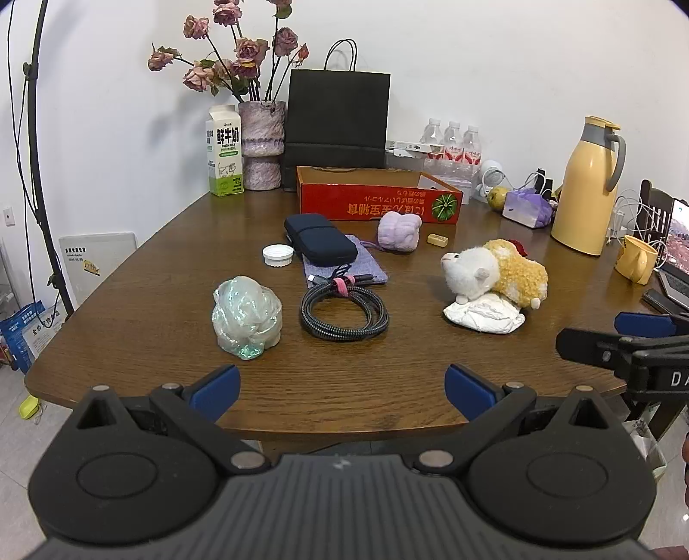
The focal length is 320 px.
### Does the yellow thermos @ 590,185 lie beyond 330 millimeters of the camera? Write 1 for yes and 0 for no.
1

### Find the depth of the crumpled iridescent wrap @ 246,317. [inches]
9.7

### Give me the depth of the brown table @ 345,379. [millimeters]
252

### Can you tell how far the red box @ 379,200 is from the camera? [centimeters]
58.5

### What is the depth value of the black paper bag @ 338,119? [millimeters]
721

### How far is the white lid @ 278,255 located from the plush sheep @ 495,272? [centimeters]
27.0

